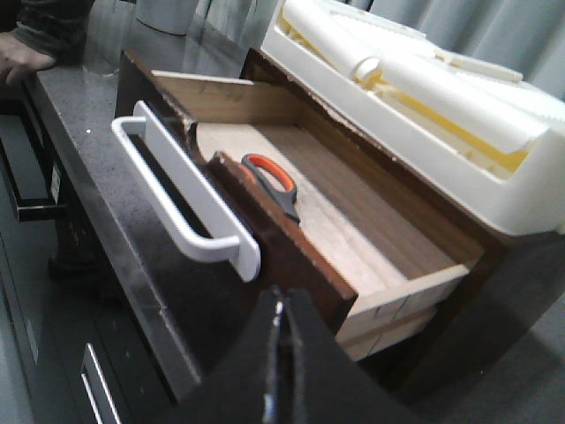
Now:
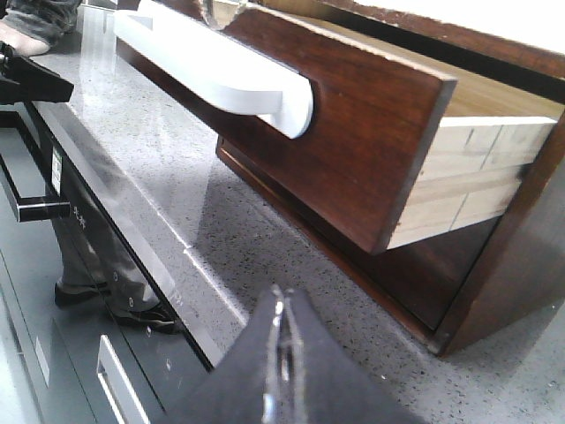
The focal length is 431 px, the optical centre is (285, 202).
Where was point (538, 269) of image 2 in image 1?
[460, 357]
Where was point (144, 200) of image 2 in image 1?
[130, 251]
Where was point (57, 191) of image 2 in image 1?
[55, 200]
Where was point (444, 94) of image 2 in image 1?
[346, 306]
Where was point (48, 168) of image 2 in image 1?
[49, 174]
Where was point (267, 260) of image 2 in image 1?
[233, 321]
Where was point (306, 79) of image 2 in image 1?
[257, 242]
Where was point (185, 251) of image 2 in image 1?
[161, 312]
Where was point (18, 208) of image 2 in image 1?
[17, 209]
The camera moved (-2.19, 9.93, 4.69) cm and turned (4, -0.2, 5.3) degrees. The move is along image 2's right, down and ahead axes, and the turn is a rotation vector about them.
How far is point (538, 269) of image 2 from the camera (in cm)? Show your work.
Same point in image 1: (460, 357)
Lens distortion: small
Corrected for the turn = (460, 357) rotated by (-4, 0.2, -5.3) degrees = (482, 375)
Disparity in y = 375 - 269 = 106 px
Pixels from centre = 375 - 202 = 173 px
Depth = (focal length · move down - pixels from centre · move ahead) / disparity = (431 · 9.93 - 173 · 4.69) / 106 = (4279.83 - 811.37) / 106 = 3468.46 / 106 = 32.7 cm
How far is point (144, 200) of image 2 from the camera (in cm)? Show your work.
Same point in image 1: (130, 251)
Lens distortion: small
Corrected for the turn = (130, 251) rotated by (-4, 0.2, -5.3) degrees = (137, 296)
Disparity in y = 296 - 200 = 96 px
Pixels from centre = 296 - 202 = 94 px
Depth = (focal length · move down - pixels from centre · move ahead) / disparity = (431 · 9.93 - 94 · 4.69) / 96 = (4279.83 - 440.86) / 96 = 3838.97 / 96 = 40.0 cm
